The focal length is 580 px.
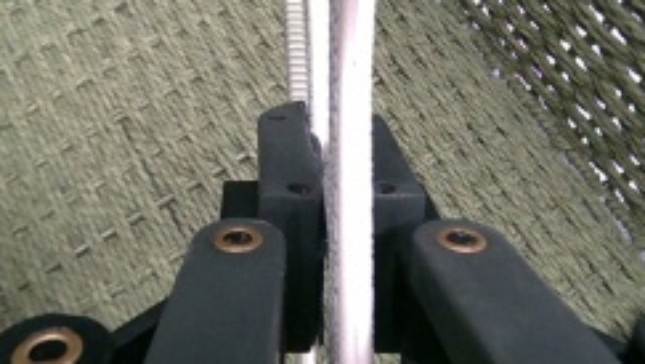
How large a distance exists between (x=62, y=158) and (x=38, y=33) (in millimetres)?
67

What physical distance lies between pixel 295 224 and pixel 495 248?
2.8 centimetres

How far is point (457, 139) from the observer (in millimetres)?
271

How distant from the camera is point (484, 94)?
0.279 metres

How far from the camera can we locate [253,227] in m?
0.081

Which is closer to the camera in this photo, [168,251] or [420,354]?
[420,354]

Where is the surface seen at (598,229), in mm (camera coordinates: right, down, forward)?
(122, 21, 266)

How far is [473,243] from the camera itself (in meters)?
0.081

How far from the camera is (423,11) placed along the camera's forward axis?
28.9 cm

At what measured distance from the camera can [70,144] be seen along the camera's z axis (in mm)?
255

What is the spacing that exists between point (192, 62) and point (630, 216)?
0.693ft

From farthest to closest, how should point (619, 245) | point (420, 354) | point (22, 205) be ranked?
point (619, 245) > point (22, 205) > point (420, 354)

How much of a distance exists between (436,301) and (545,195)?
0.213 m

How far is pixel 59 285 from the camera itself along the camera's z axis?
0.779 ft

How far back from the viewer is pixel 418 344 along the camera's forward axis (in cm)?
8.4

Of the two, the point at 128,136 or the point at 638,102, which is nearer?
the point at 638,102

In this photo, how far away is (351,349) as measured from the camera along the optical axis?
75mm

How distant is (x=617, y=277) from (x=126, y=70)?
0.790ft

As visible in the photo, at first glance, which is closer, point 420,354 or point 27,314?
point 420,354

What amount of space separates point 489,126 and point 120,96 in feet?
0.570

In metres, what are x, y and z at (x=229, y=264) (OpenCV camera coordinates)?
(-0.012, 0.010, 0.073)

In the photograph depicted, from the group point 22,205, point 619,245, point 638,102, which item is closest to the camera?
point 638,102

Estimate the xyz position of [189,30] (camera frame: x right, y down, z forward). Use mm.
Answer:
(-65, -74, 276)
